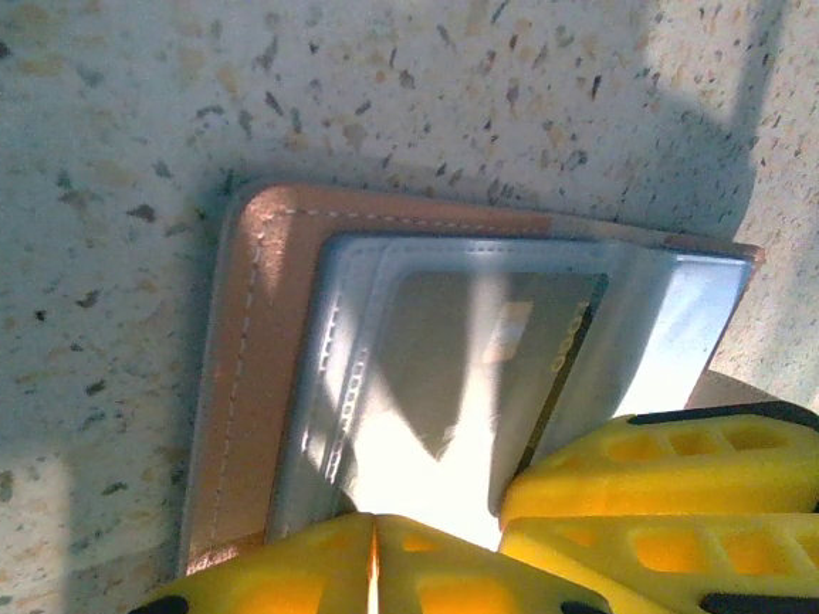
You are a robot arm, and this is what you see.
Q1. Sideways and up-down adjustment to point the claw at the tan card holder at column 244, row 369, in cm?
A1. left by 1.6 centimeters / up by 3.8 centimeters

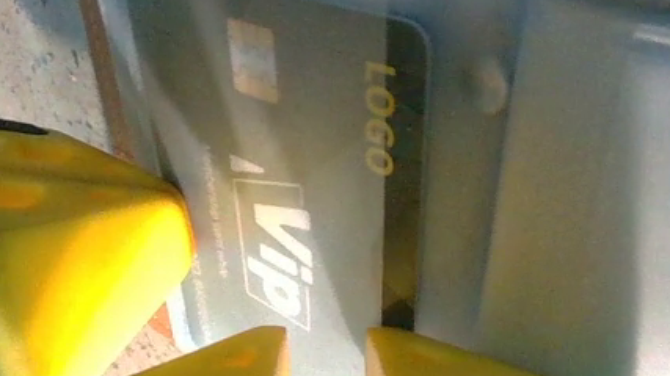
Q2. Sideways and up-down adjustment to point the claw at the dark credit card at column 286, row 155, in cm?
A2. left by 0.6 centimeters / up by 2.9 centimeters

